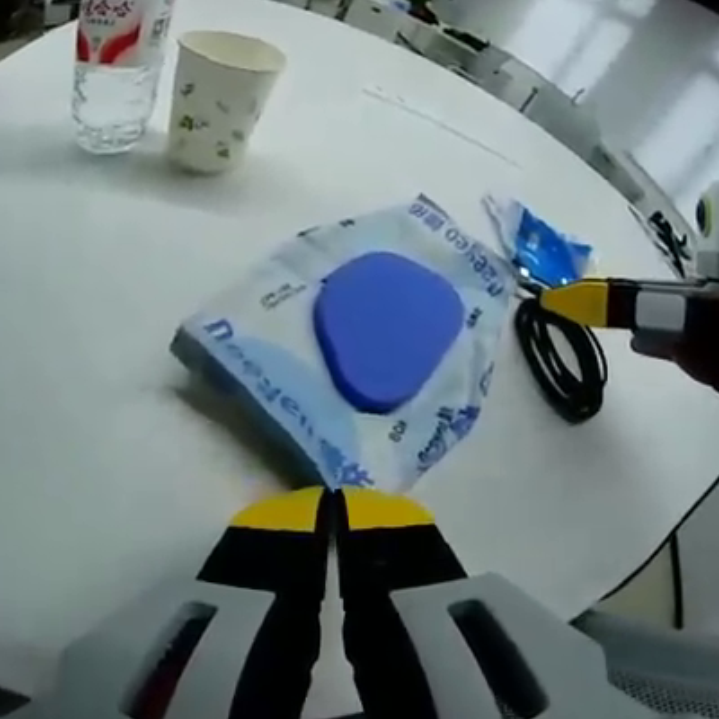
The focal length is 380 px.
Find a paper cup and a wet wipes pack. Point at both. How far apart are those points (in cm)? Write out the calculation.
Paper cup: at (225, 71), depth ≈ 15.9 cm
Wet wipes pack: at (353, 346), depth ≈ 17.9 cm
Gap across the image ≈ 15.4 cm
Depth gap = 17.9 − 15.9 = 2.0 cm
Distance = √(gap across the image² + depth gap²) = √(15.4² + 2.0²) = 15.5 cm
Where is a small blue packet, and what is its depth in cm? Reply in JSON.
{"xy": [554, 259], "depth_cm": 35.8}
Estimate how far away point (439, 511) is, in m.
0.158
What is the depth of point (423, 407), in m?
0.181
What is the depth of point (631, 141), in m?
1.916
